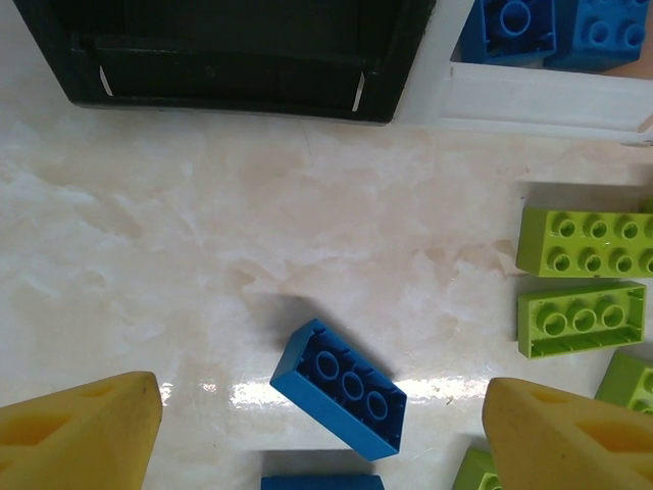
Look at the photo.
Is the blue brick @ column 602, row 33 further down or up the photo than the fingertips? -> up
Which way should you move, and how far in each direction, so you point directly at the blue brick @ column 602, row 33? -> right: 118 mm, then up: 80 mm
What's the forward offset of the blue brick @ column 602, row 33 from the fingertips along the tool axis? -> 122 mm
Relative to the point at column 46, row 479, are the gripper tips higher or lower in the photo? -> higher
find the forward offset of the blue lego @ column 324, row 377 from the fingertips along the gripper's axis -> 65 mm
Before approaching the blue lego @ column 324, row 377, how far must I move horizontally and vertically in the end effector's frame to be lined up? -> right: 1 mm, then down: 56 mm
